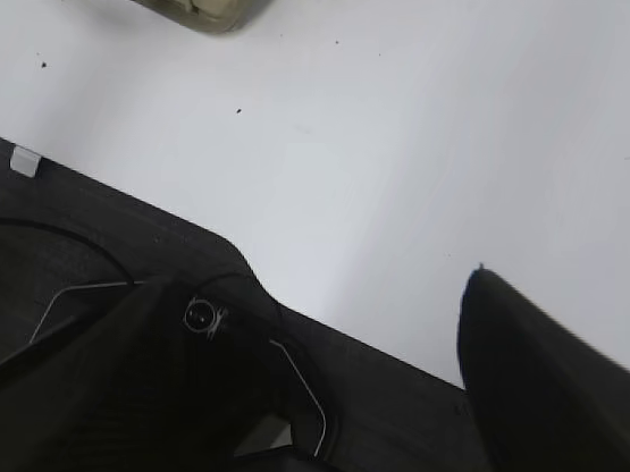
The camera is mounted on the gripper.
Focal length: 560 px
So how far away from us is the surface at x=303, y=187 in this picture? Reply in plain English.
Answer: 37.5 centimetres, roughly.
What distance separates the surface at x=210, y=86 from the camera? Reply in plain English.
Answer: The depth is 39.0 centimetres.
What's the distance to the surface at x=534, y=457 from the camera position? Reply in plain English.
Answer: The surface at x=534, y=457 sits about 8.8 centimetres away.
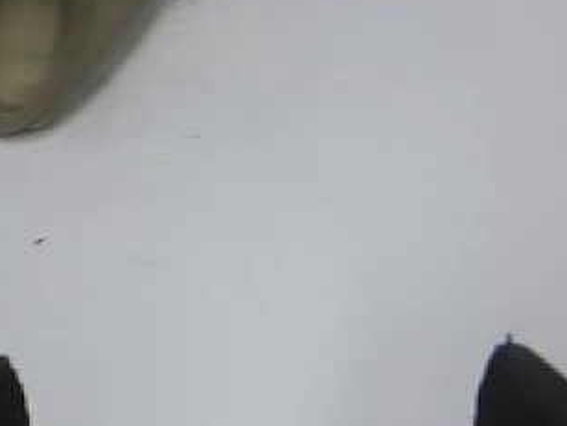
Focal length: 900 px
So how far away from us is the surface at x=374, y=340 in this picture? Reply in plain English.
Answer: 35.1 centimetres, roughly.
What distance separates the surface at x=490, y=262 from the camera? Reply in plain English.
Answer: The depth is 36.8 centimetres.
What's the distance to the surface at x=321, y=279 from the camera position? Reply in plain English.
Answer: The surface at x=321, y=279 sits about 36.5 centimetres away.
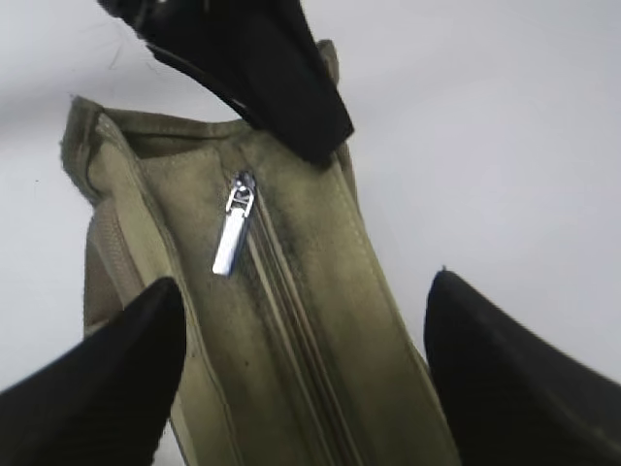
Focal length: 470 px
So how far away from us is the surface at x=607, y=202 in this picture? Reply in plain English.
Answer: 42.3 centimetres, roughly.
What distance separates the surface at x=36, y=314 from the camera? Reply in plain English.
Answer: The depth is 32.3 centimetres.
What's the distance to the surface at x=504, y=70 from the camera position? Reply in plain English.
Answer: The surface at x=504, y=70 sits about 47.0 centimetres away.
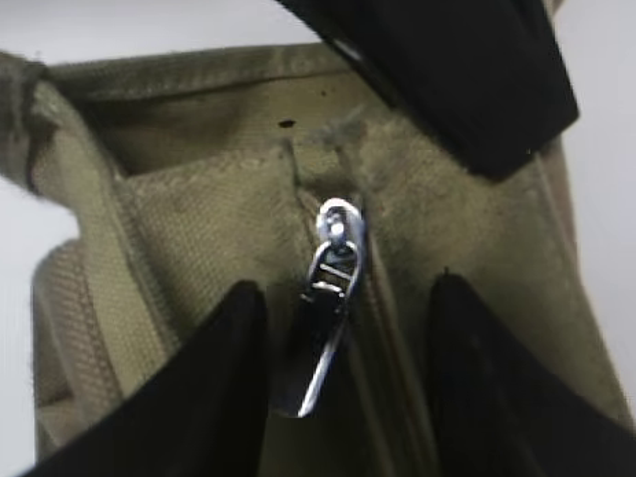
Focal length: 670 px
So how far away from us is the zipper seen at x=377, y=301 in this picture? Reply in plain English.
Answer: 11.9 centimetres, roughly.
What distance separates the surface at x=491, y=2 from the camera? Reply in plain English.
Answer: The depth is 9.4 centimetres.
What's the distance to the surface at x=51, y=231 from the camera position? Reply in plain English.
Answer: The surface at x=51, y=231 sits about 32.3 centimetres away.
